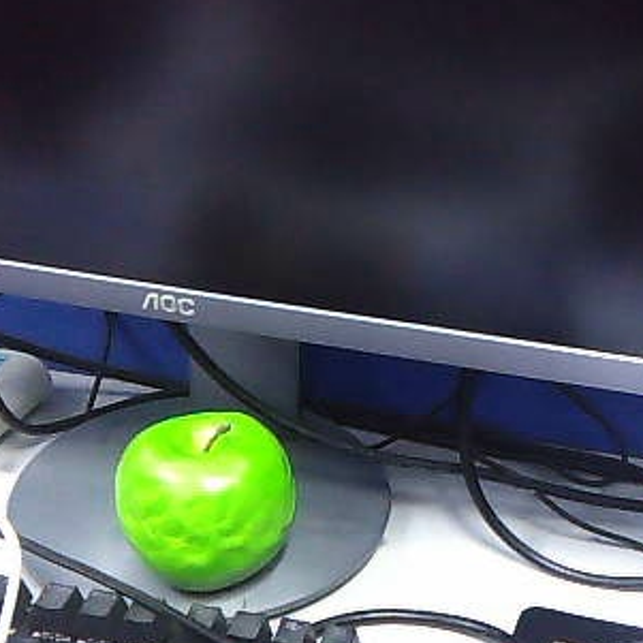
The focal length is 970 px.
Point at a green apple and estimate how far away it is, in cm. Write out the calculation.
Pixel: (206, 479)
Opposite edges: (119, 522), (293, 479)
Size in the image = sqrt((293 - 119)^2 + (522 - 479)^2) = 179 px
Physical size ≈ 7.7 cm
Distance = focal length * physical size / size in the image = 970 * 7.7 / 179 = 41.7 cm
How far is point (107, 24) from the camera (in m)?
0.373
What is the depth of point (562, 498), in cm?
51.8
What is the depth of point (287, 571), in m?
0.471
